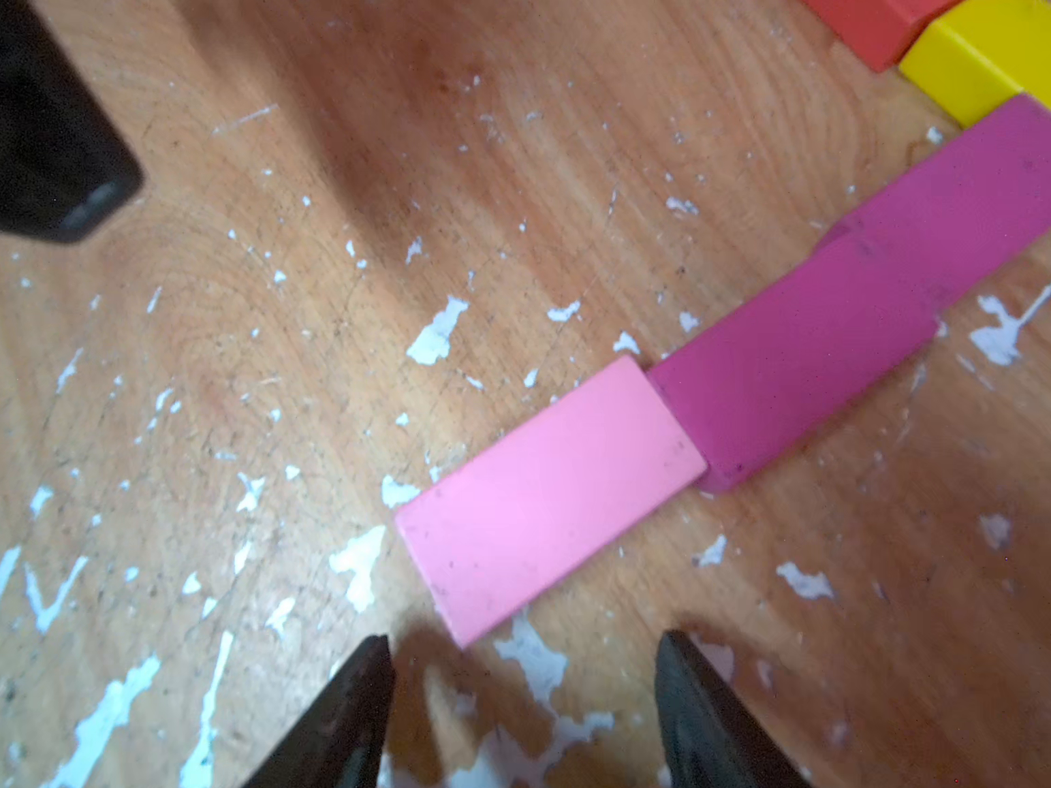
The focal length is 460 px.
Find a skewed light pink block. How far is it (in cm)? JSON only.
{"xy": [600, 458], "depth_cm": 9.9}
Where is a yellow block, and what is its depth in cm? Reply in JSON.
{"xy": [999, 49], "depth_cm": 12.1}
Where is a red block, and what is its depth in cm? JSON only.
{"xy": [881, 46], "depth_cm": 13.2}
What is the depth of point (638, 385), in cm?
10.3
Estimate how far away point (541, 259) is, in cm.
12.9
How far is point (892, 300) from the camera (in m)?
0.104
